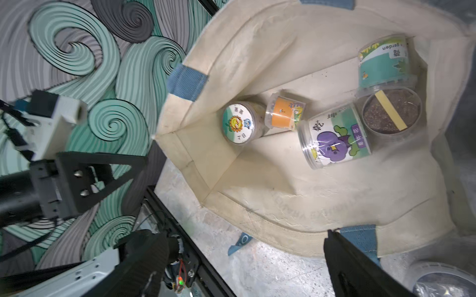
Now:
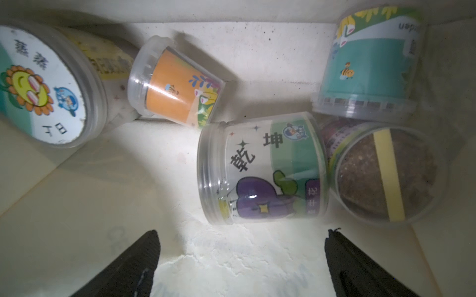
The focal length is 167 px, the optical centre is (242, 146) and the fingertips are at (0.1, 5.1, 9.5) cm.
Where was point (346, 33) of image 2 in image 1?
[360, 60]
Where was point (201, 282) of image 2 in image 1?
[308, 205]
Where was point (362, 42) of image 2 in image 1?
[367, 61]
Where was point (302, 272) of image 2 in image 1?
[369, 186]
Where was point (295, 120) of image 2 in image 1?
[344, 105]
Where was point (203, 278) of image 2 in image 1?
[309, 203]
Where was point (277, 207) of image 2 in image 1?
[340, 144]
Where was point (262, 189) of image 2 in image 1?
[329, 136]
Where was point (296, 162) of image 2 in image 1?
[344, 119]
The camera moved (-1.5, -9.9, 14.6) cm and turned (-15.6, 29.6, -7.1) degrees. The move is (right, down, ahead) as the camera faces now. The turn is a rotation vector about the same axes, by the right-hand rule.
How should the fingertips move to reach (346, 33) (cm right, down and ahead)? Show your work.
Same point in image 1: (360, 60)
Lens distortion: small
Without the rotation = (360, 60) rotated by (15.6, -29.6, 7.1) degrees = (279, 30)
Parallax in x = 279 - 346 = -67 px
Pixels from centre = 279 - 242 = 37 px
Depth = (focal length * move right - pixels from centre * move ahead) / parallax = (167 * (-1.5) - 37 * 14.6) / (-67) = (-250.5 - 540.2) / (-67) = -790.7 / (-67) = 11.8 cm
Right of the camera: about 7.3 cm
Down from the camera: about -7.5 cm
From the fingertips = (right, down, depth) - fingertips = (7.3, -7.5, 11.8) - (0.1, 5.1, 9.5) = (7.2, -12.6, 2.3) cm
Between the fingers? no
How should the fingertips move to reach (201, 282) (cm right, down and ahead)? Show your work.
Same point in image 1: (308, 205)
Lens distortion: small
Without the rotation = (308, 205) rotated by (15.6, -29.6, 7.1) degrees = (213, 156)
Parallax in y = 156 - 282 = -126 px
Pixels from centre = 156 - 146 = 10 px
Depth = (focal length * move down - pixels from centre * move ahead) / parallax = (167 * (-9.9) - 10 * 14.6) / (-126) = (-1653.3 - 146) / (-126) = -1799.3 / (-126) = 14.3 cm
Right of the camera: about -3.5 cm
Down from the camera: about 10.8 cm
From the fingertips = (right, down, depth) - fingertips = (-3.5, 10.8, 14.3) - (0.1, 5.1, 9.5) = (-3.6, 5.7, 4.8) cm
Between the fingers? no
